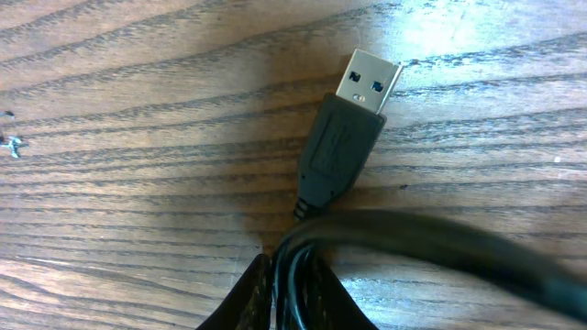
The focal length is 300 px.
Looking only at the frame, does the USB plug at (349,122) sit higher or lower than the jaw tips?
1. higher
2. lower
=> 1.
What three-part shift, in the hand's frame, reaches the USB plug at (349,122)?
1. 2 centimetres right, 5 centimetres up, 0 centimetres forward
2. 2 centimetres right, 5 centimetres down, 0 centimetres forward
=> 1.
